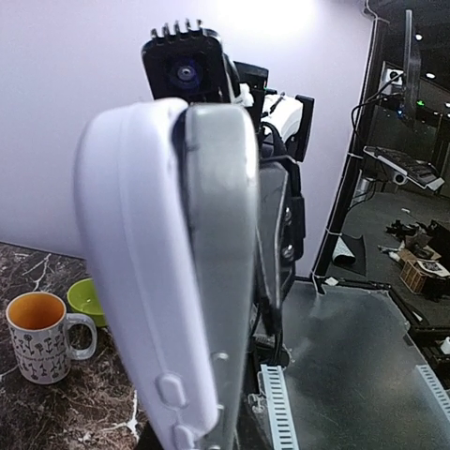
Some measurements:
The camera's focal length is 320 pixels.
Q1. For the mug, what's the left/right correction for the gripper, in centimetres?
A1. Left by 20.8 cm.

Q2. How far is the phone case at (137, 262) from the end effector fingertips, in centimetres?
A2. 6.7 cm.

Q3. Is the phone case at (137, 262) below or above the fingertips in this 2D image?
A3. Above.

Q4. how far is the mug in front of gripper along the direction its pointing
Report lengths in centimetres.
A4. 21.3 cm.

